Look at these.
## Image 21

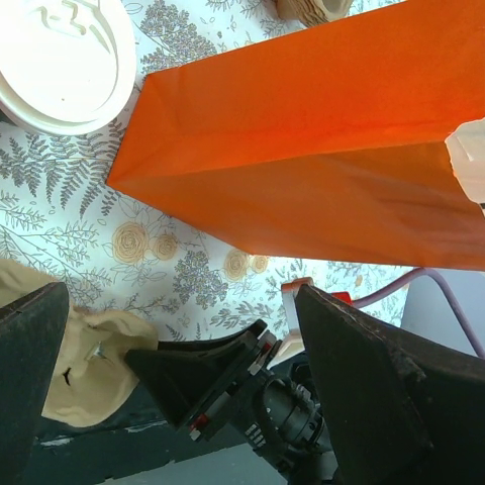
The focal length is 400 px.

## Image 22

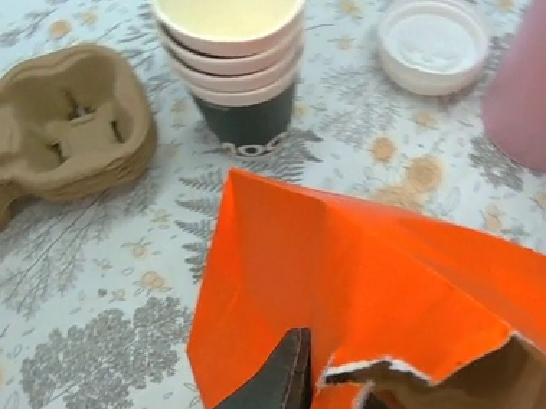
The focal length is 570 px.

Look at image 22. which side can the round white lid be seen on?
right
